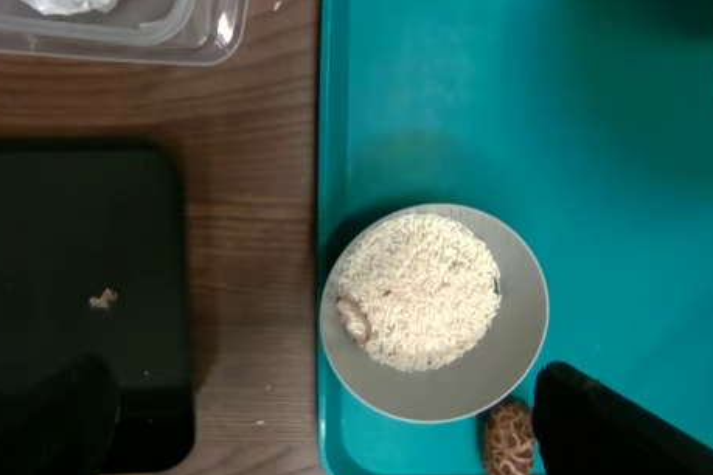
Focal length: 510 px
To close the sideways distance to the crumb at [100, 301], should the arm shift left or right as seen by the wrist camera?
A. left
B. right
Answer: A
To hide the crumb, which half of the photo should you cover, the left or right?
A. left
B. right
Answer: A
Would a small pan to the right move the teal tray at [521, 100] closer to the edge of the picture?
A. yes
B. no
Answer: B
